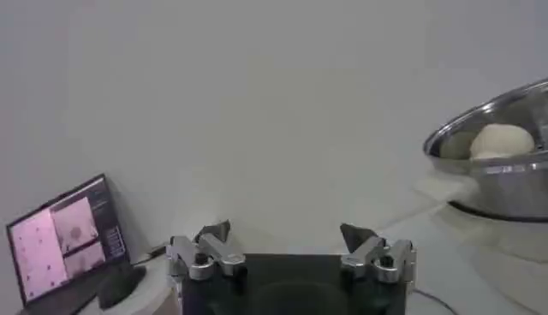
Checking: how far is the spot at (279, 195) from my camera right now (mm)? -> 724 millimetres or so.
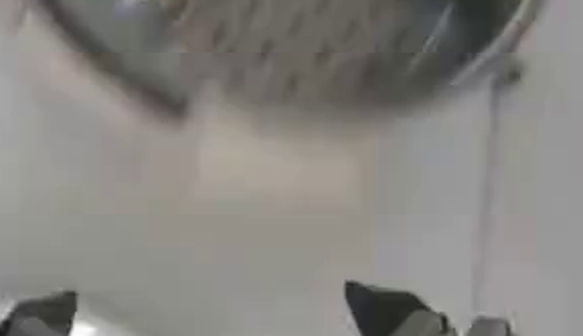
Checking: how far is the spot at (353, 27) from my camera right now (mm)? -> 378 millimetres or so.
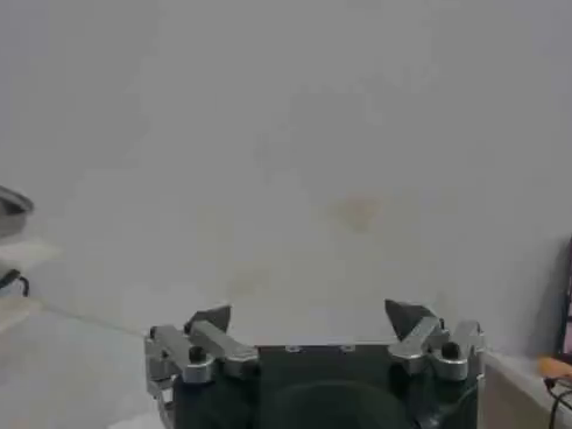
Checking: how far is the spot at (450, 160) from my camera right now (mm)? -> 683 millimetres or so.
